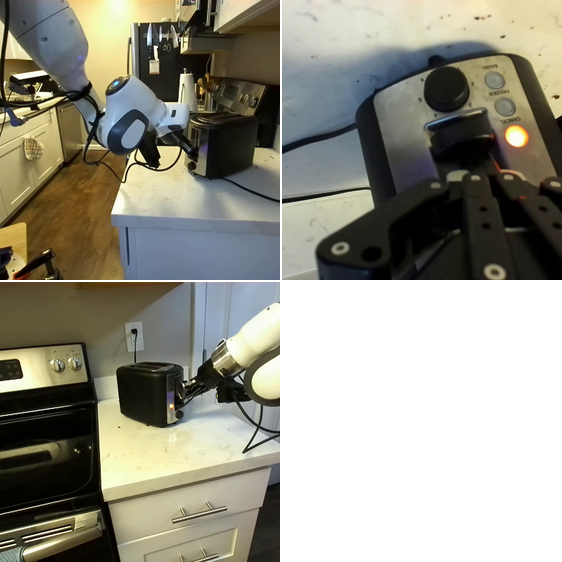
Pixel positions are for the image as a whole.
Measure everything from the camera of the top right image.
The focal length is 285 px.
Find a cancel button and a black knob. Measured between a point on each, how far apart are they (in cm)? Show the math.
Cancel button: pixel (516, 136), depth ~ 15.7 cm
Black knob: pixel (446, 89), depth ~ 15.5 cm
Difference across the image ~ 4.6 cm
Depth difference = 15.7 - 15.5 = 0.2 cm
Distance = sqrt(difference across the image**2 + depth difference**2) = sqrt(4.6**2 + 0.2**2) = 4.6 cm
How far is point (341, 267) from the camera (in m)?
0.080
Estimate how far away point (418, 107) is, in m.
0.166
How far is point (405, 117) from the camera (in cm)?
16.8
